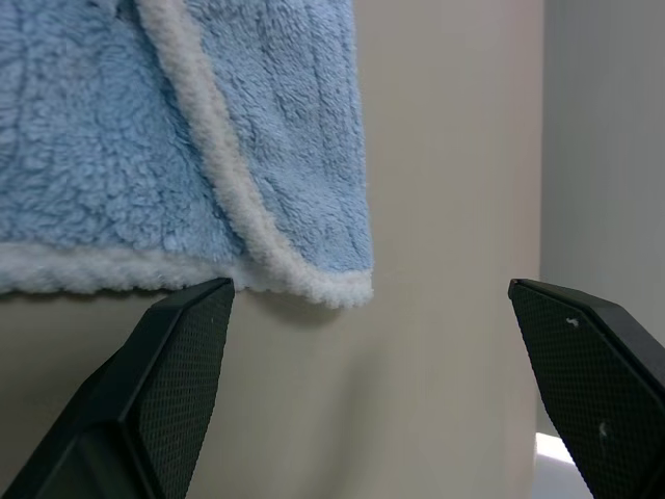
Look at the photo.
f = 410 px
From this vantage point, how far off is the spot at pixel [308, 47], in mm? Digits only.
116
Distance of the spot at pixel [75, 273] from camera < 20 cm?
yes
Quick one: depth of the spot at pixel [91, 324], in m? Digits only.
0.084
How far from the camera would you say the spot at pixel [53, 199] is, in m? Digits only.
0.070
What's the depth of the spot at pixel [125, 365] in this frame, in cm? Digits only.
6.1
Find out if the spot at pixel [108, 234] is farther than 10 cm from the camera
no
